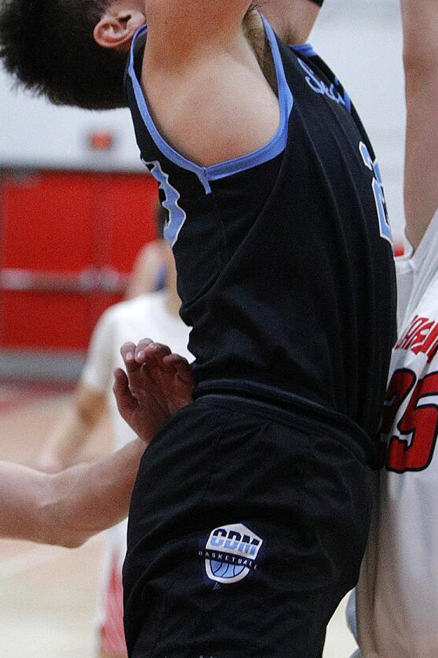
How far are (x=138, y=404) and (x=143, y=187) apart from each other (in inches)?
619

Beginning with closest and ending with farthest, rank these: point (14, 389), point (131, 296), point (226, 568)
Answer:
1. point (226, 568)
2. point (131, 296)
3. point (14, 389)

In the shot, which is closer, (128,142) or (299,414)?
(299,414)

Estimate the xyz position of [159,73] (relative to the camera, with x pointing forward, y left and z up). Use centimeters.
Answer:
(258, 10, 43)

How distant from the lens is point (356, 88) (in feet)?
56.9

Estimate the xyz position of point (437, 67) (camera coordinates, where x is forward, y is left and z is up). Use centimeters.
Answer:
(315, -44, 53)

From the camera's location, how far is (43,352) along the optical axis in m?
19.1

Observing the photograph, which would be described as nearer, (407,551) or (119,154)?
(407,551)

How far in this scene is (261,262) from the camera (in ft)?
8.26

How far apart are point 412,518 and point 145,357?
0.56 metres

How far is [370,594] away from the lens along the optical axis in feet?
9.13

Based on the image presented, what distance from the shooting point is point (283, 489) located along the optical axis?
2438 mm

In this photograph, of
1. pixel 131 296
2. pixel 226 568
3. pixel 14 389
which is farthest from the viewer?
pixel 14 389

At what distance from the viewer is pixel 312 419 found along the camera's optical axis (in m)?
2.50

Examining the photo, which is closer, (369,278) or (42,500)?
(369,278)

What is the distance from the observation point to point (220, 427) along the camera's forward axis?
8.12 feet

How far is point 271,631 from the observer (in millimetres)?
2409

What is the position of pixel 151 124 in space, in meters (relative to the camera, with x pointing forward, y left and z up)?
(2.58, 0.11, 0.34)

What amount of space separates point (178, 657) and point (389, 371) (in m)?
0.70

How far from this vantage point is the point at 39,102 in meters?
17.9

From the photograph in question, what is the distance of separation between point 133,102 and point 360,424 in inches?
26.8

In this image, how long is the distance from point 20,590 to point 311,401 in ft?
21.5

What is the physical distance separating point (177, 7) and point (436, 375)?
78 cm
